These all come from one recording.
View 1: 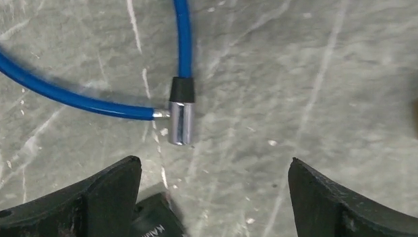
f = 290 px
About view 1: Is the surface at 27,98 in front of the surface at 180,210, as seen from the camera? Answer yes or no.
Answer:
yes
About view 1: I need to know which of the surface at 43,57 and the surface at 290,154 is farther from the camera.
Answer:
the surface at 290,154
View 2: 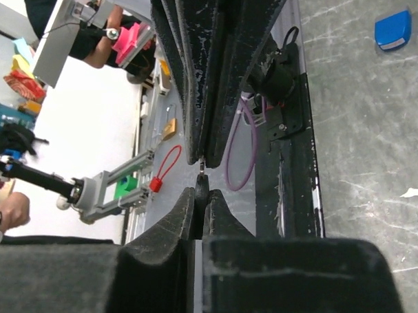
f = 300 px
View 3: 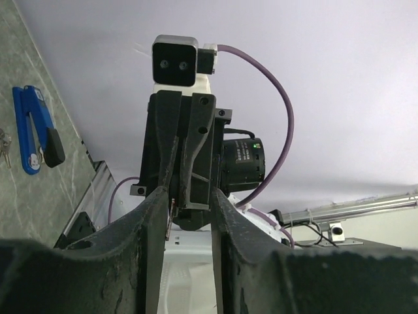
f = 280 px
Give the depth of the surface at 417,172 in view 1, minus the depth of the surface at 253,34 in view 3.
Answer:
-27.3 centimeters
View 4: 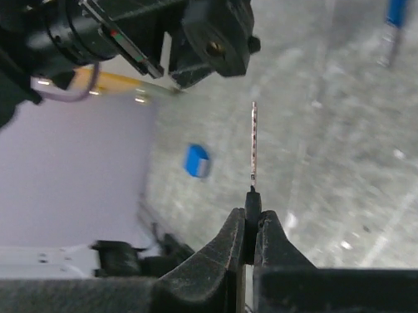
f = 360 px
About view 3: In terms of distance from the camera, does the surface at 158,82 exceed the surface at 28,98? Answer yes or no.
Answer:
no
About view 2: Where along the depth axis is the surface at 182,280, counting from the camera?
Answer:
6.9 centimeters
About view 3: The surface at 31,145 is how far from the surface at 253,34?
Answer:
49.5 centimeters
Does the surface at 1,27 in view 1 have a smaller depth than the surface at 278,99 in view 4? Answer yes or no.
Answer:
yes
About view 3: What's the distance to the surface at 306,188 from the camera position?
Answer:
83.1 centimeters
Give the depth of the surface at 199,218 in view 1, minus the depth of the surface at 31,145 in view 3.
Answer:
-16.0 centimeters
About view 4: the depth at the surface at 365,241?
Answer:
28.6 centimeters
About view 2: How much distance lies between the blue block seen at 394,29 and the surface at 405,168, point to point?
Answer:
19.8 centimeters
